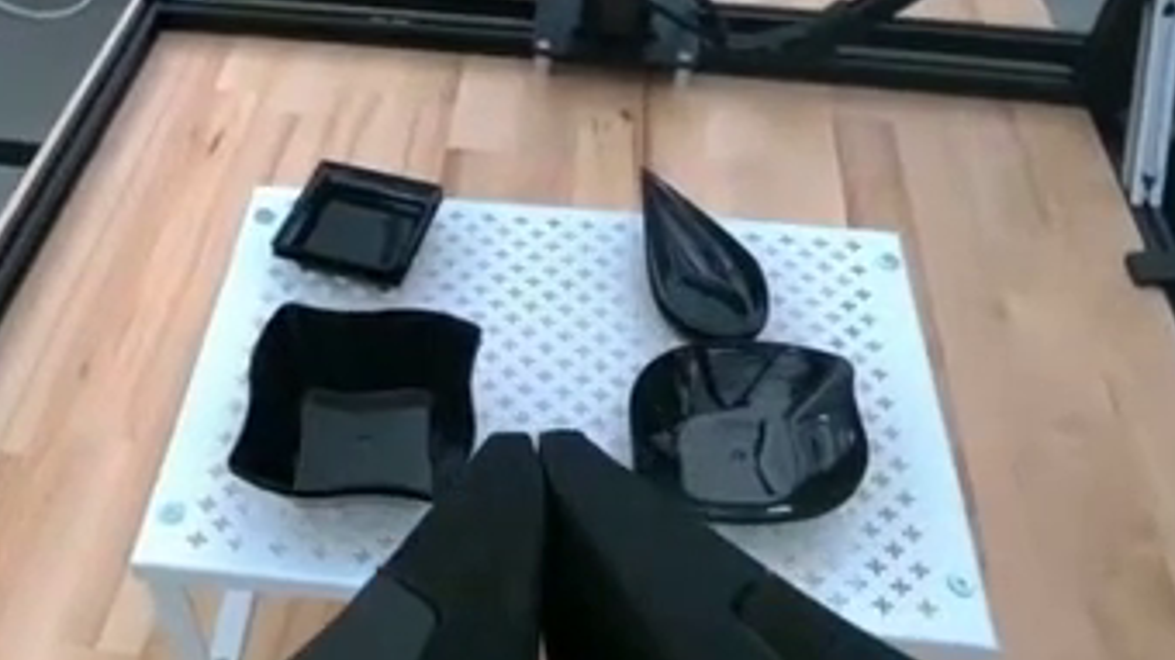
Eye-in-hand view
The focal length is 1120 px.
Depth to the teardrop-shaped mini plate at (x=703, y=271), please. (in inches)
19.4 in
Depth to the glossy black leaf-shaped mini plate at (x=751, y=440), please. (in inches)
16.7 in
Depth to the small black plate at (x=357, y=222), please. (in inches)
20.7 in
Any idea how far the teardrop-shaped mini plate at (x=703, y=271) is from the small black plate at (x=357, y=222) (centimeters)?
15.9 cm
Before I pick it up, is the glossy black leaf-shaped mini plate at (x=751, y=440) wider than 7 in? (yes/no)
No
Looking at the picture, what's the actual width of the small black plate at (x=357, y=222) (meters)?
0.064 m
